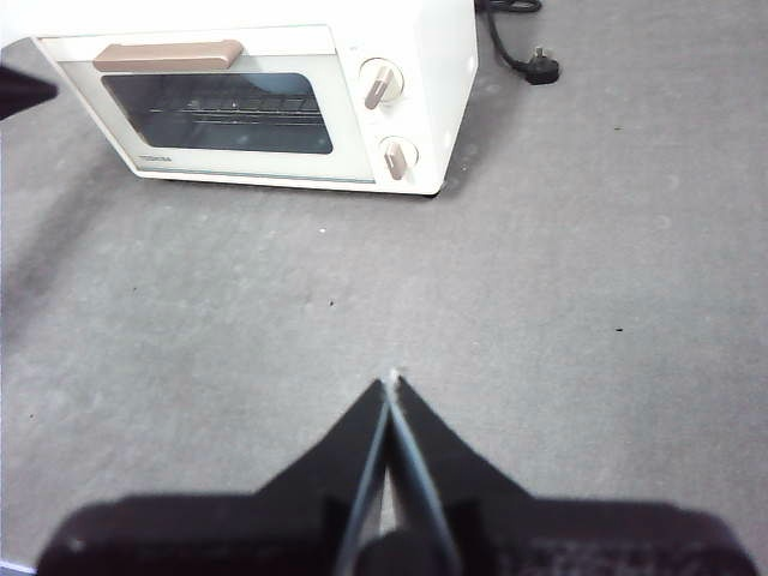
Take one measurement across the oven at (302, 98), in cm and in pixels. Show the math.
Actual span ≈ 39.1 cm
Edges: (79, 98), (468, 98)
Span in the image = 468 - 79 = 389 px
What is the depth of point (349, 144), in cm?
50.0
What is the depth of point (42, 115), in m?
0.802
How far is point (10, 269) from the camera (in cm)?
61.1
